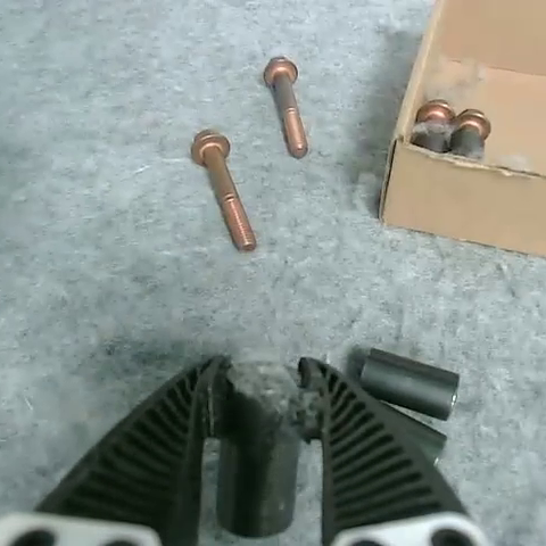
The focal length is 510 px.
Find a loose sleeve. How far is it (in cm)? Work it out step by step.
Pixel: (410, 383)
Opposite edges: (348, 365), (455, 398)
Size in pixels = sqrt((455 - 348)^2 + (398 - 365)^2) = 112 px
Actual size ≈ 4.1 cm
Distance from the camera = focal length * actual size / size in pixels = 510 * 4.1 / 112 = 18.7 cm
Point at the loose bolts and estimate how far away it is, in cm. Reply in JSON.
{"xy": [225, 189], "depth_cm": 24.6}
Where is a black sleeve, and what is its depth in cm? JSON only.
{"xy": [256, 449], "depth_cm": 10.5}
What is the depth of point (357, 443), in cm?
9.7
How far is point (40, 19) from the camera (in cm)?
36.8
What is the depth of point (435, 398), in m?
0.177
